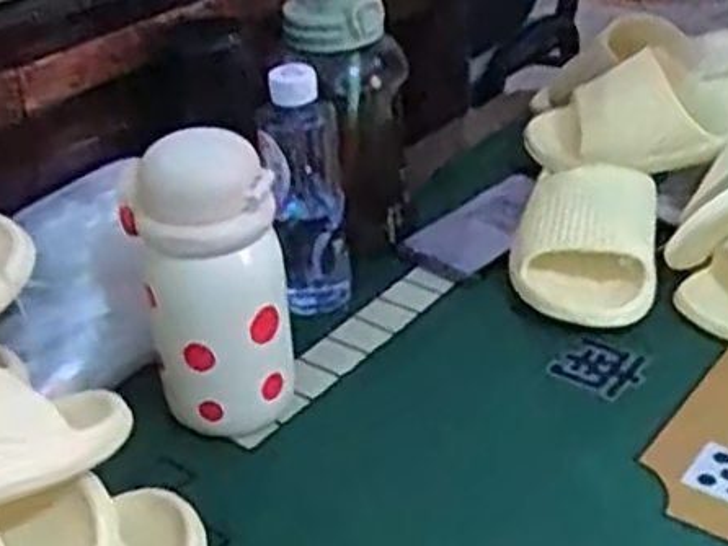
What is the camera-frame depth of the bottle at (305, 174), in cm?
80.7
